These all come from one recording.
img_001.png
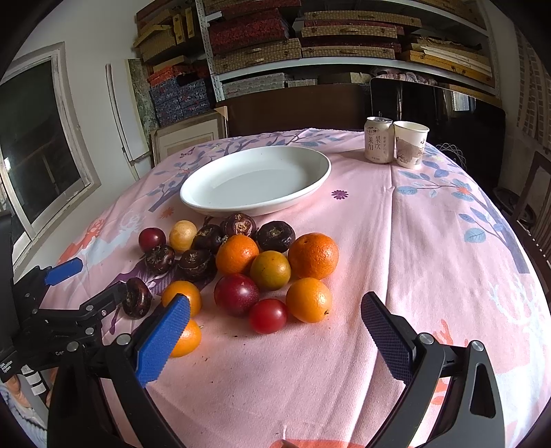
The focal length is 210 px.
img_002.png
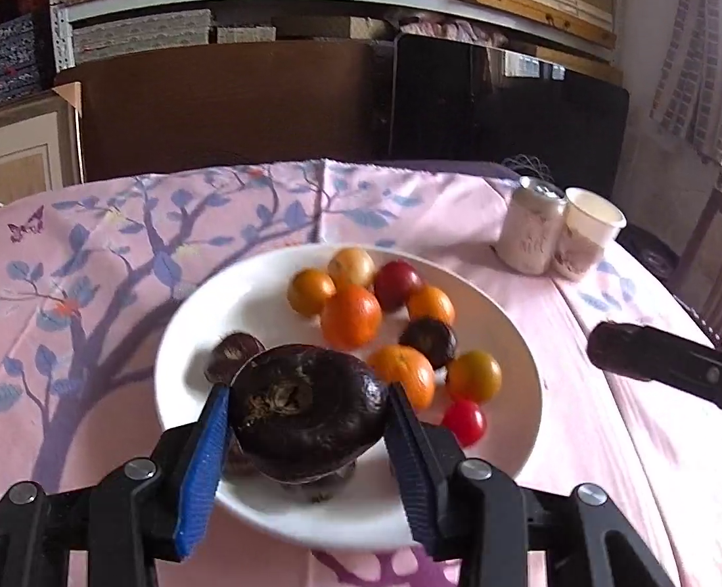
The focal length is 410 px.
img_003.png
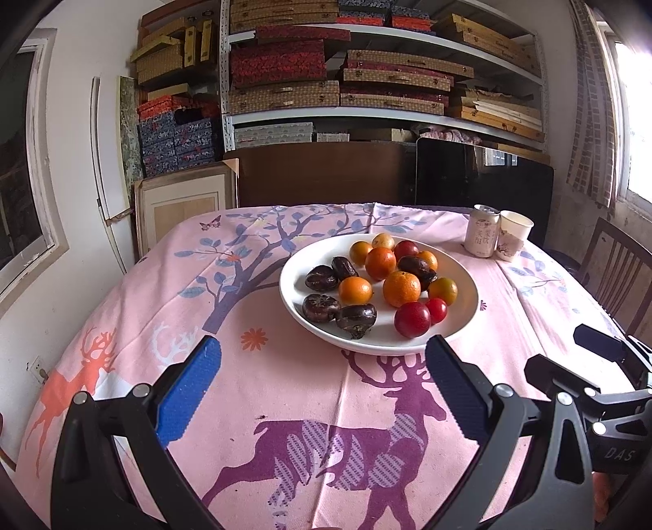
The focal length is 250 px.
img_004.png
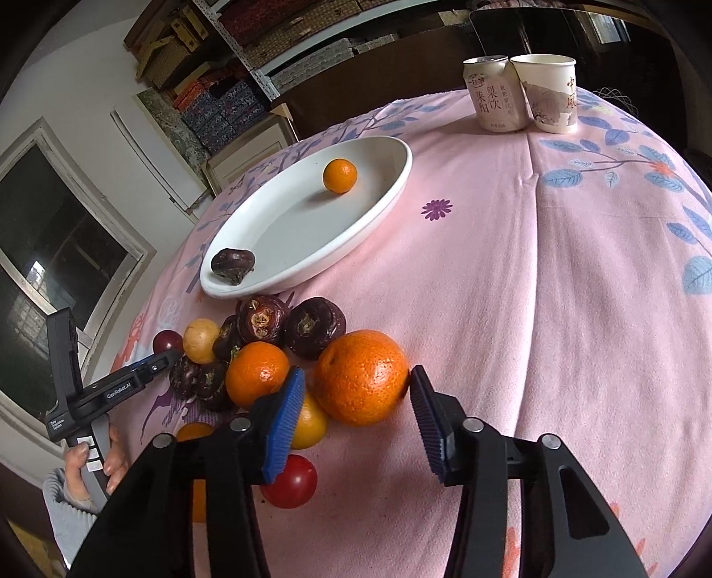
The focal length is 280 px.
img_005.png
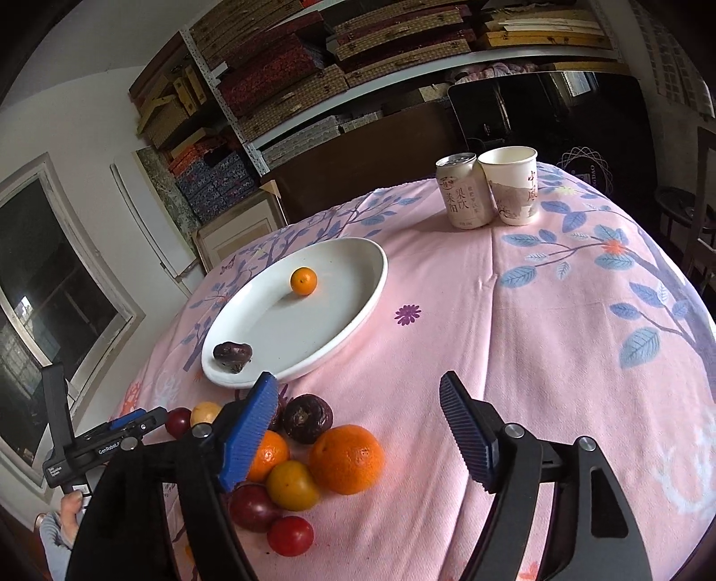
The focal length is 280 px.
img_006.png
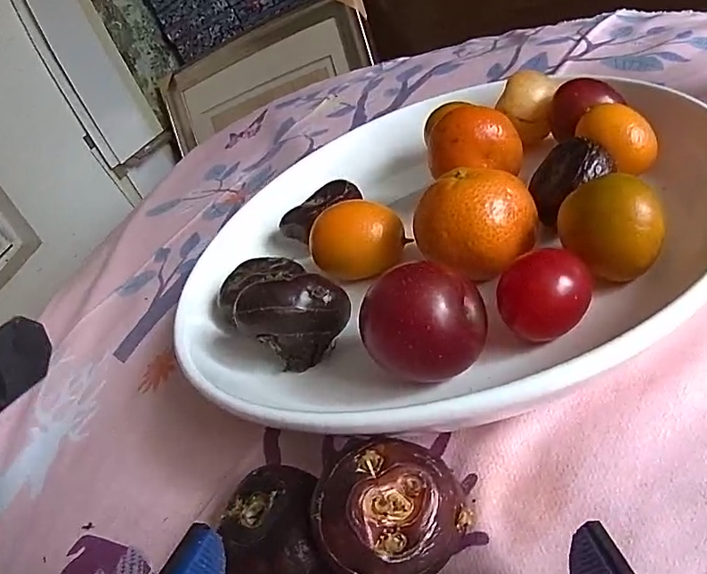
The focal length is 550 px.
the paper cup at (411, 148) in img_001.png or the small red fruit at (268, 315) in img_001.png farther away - The paper cup.
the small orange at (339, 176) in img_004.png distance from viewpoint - 0.272 meters.
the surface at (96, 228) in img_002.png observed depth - 0.378 meters.
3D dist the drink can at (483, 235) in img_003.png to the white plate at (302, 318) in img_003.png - 0.362 meters.
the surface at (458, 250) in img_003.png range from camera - 0.432 meters.
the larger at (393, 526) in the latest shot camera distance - 0.125 meters.
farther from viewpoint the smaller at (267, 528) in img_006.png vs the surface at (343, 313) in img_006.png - The surface at (343, 313) in img_006.png.
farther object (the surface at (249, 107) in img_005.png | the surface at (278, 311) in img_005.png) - The surface at (249, 107) in img_005.png.
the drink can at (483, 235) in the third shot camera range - 0.387 meters.
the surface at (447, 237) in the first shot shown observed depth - 0.194 meters.
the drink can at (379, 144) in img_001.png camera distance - 0.350 meters.
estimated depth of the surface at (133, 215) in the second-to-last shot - 1.057 meters.
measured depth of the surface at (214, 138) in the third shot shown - 1.114 meters.
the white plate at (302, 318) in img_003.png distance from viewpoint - 0.241 meters.
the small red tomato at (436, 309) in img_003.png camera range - 0.256 meters.
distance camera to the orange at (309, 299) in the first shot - 0.152 meters.
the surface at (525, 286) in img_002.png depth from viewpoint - 0.395 meters.
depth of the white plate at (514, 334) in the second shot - 0.290 meters.
